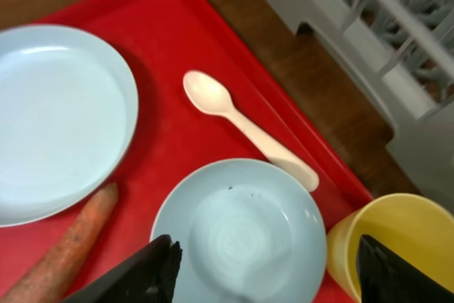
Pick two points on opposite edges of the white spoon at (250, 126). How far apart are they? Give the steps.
Actual span ≈ 15.5 cm
Opposite edges: (184, 77), (318, 177)
Apparent span = √((318 − 184)² + (177 − 77)²) = 167 px
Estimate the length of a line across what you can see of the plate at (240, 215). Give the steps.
Actual span ≈ 11.6 cm
Opposite edges: (152, 231), (324, 231)
Apparent span = 324 − 152 = 172 px
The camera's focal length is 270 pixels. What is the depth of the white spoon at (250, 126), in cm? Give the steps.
Depth = focal length × actual span ÷ apparent span = 270 × 15.5 ÷ 167 = 25.1 cm
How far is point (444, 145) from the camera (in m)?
0.205
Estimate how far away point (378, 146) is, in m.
0.264
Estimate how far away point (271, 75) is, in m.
0.281
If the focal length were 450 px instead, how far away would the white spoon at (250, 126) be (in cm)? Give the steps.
Depth = focal length × actual span ÷ apparent span = 450 × 15.5 ÷ 167 = 41.8 cm
